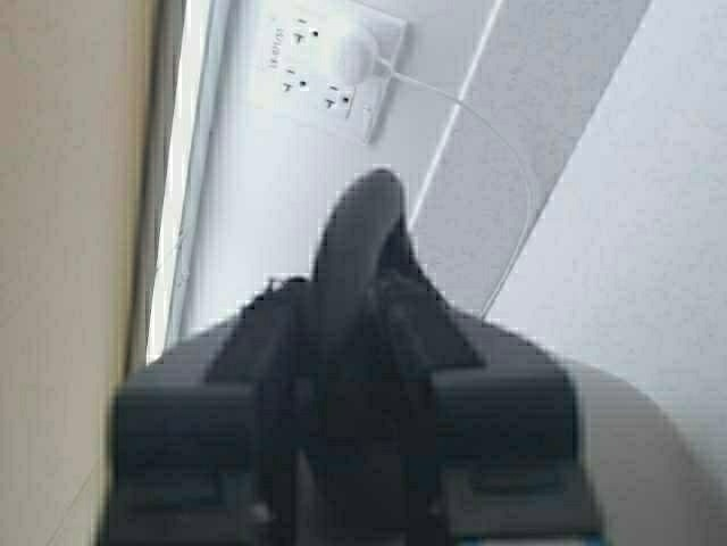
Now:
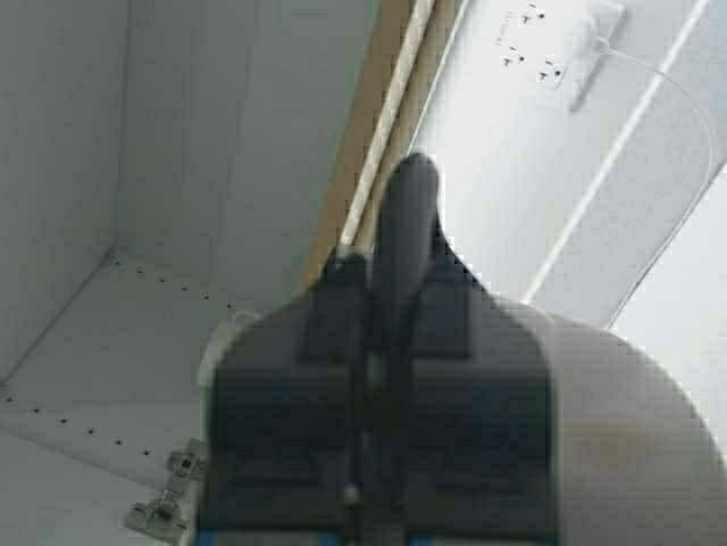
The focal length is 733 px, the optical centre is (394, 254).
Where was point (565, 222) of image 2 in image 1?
hidden
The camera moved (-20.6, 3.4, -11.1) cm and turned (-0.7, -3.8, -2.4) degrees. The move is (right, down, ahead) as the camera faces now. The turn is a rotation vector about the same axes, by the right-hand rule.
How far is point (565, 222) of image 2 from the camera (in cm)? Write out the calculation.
Same point in image 1: hidden, so can't triangulate
Estimated depth ~ 74.7 cm
